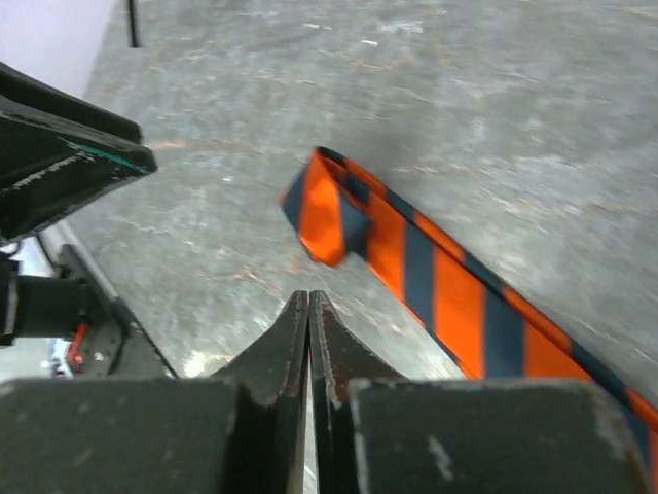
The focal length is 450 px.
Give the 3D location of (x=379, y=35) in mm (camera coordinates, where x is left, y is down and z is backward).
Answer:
(-32, -133, -281)

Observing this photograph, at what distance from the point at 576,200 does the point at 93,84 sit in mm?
589

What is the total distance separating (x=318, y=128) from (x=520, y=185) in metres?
0.141

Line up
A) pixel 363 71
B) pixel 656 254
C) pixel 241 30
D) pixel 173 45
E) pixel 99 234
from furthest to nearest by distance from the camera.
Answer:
pixel 99 234, pixel 173 45, pixel 241 30, pixel 363 71, pixel 656 254

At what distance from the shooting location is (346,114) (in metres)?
0.287

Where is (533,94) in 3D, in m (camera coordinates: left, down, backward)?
(-0.098, -0.073, -0.216)

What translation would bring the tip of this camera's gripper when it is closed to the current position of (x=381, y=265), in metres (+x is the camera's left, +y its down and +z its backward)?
(-0.036, -0.007, -0.095)

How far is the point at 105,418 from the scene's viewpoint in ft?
0.103

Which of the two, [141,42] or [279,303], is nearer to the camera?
[279,303]

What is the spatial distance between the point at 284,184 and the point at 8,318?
28.6 centimetres

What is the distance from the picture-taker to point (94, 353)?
17.08 inches

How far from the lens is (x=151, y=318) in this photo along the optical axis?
0.394 metres

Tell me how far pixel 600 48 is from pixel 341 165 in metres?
0.139

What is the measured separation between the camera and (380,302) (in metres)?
0.251

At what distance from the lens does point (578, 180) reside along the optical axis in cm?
19.8

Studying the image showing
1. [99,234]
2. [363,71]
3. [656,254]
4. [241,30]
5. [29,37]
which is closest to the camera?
[656,254]

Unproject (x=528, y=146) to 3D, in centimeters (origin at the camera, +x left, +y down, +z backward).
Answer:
(-9.5, -4.8, -21.4)

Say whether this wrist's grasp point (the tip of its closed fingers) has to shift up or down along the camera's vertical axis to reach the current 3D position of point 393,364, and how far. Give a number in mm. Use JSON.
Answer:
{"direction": "down", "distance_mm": 46}

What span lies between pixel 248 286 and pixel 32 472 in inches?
11.59

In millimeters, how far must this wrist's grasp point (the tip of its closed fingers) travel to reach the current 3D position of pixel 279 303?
153

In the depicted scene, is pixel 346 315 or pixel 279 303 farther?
pixel 279 303

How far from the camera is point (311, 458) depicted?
3.67 inches

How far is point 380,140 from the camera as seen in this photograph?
10.55 inches

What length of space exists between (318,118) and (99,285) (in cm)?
31.4

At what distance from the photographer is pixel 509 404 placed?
3.3 cm

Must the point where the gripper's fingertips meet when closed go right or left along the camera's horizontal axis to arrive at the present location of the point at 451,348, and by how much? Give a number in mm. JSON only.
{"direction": "right", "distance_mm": 65}

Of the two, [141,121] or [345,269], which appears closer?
[345,269]
